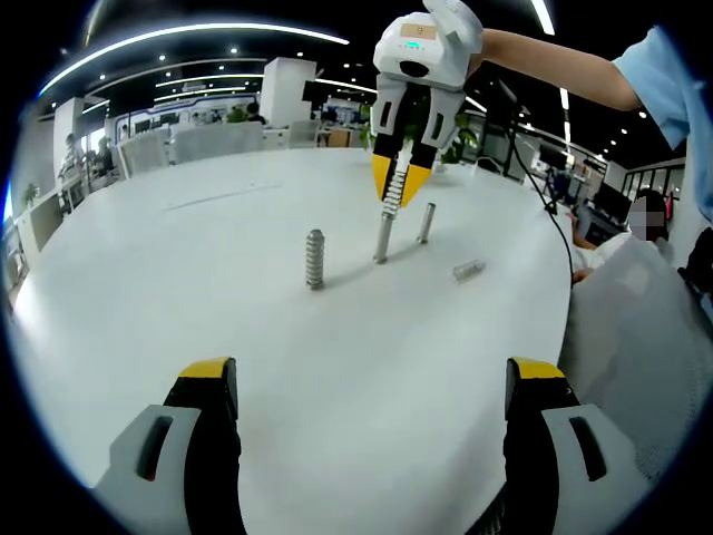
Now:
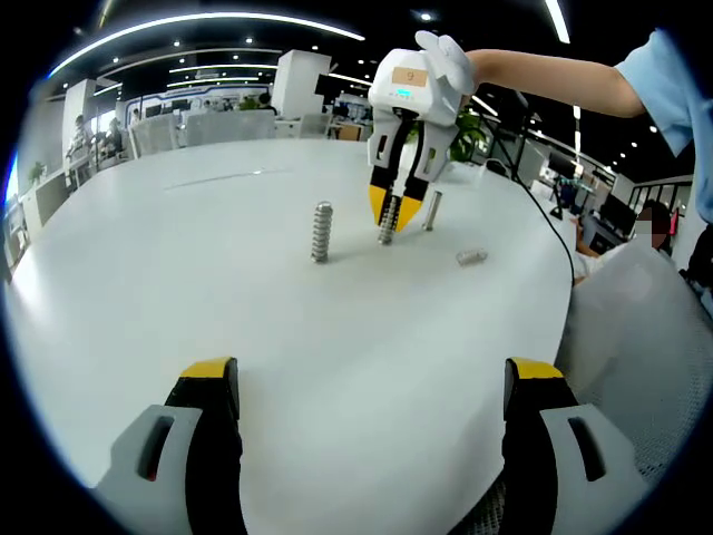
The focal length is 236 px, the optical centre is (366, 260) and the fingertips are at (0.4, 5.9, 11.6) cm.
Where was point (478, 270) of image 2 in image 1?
[476, 281]
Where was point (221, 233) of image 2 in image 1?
[216, 261]
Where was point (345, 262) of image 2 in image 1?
[341, 286]
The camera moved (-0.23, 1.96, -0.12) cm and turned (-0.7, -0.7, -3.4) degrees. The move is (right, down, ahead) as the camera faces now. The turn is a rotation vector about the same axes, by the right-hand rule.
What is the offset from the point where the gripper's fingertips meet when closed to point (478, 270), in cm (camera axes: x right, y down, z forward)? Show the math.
Match in image 1: (476, 281)
Lens distortion: too large to triangulate
Depth ≈ 27.2 cm
Right of the camera ≈ 14.1 cm
Down from the camera ≈ 1.3 cm
From the fingertips = (right, down, depth) - fingertips = (14.1, 1.3, 27.2) - (0.4, 5.9, 11.6) = (13.7, -4.6, 15.6) cm
Between the fingers? no
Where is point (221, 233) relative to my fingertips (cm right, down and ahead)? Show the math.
Match in image 1: (216, 261)
Lens distortion: too large to triangulate
Depth ≈ 24.1 cm
Right of the camera ≈ -17.2 cm
Down from the camera ≈ -3.2 cm
From the fingertips = (right, down, depth) - fingertips = (-17.2, -3.2, 24.1) - (0.4, 5.9, 11.6) = (-17.6, -9.1, 12.5) cm
Between the fingers? no
